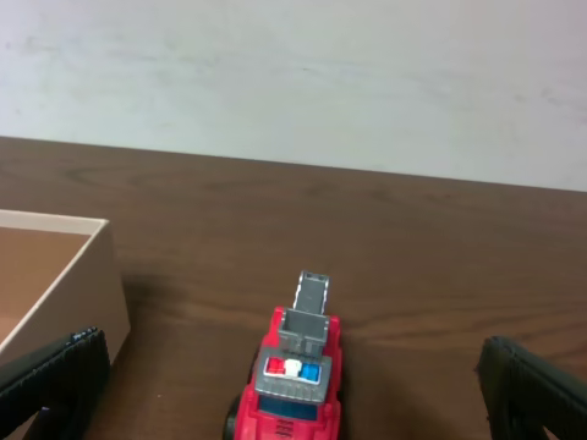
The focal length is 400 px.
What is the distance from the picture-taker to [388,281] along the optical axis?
391 mm

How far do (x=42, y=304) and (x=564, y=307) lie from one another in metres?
0.426

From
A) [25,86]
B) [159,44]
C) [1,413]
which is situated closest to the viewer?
[1,413]

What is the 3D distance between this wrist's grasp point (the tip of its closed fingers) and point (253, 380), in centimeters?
13.7

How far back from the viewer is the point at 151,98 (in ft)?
1.840

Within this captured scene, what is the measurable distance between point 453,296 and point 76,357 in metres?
0.357

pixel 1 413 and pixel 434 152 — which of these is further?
pixel 434 152

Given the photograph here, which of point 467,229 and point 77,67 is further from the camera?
point 77,67

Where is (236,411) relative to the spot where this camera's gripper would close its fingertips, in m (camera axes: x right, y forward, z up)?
(-0.033, 0.141, -0.080)

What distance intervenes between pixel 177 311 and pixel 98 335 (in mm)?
248

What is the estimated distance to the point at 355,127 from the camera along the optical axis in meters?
0.564

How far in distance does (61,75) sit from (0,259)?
1.264 feet

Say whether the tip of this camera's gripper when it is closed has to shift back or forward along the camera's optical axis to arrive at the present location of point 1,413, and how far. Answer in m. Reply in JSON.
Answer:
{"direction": "back", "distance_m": 0.031}

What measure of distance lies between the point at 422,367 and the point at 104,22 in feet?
1.807

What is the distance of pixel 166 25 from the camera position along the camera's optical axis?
509 millimetres

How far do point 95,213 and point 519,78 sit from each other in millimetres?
560

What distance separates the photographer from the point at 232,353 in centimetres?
30.4

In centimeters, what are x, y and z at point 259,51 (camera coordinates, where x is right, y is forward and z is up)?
(-4.4, 51.7, 22.0)

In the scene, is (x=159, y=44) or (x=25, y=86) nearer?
(x=159, y=44)

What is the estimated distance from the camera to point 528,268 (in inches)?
16.83

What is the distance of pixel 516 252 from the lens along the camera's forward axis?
1.482 feet

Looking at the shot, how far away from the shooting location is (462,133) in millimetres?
566

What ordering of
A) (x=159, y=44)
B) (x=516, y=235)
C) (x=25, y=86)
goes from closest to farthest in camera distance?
(x=516, y=235), (x=159, y=44), (x=25, y=86)

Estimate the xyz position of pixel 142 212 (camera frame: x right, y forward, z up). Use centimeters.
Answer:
(-17.8, 46.6, 0.9)

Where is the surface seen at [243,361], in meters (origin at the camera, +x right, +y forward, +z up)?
(-0.037, 0.299, -0.107)

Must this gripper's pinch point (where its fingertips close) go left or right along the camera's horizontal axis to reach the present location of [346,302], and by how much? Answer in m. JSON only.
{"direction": "right", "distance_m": 0.049}

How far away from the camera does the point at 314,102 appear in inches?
21.53
